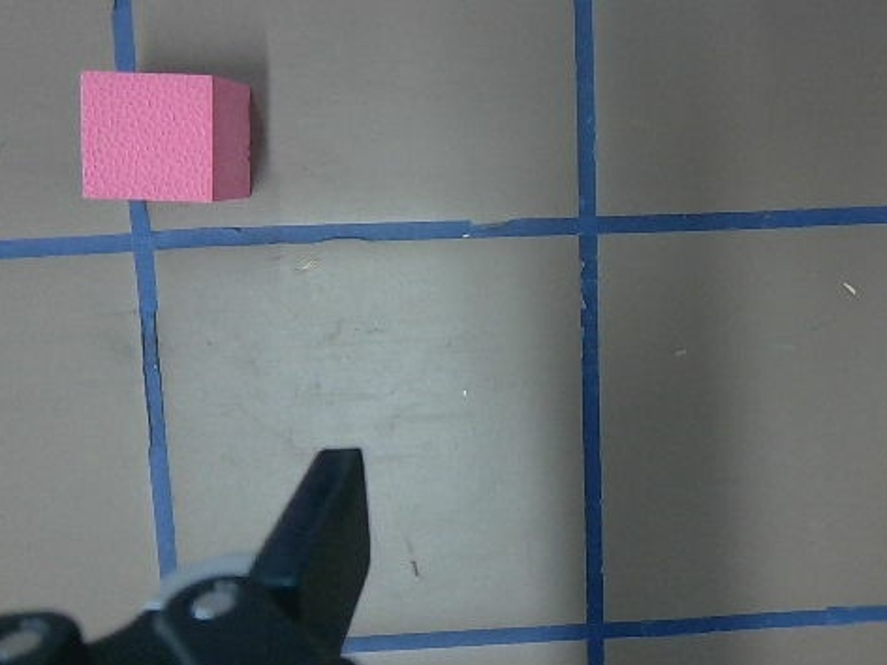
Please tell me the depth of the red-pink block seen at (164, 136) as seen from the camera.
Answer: 408 mm
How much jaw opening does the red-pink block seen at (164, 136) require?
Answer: 78 mm
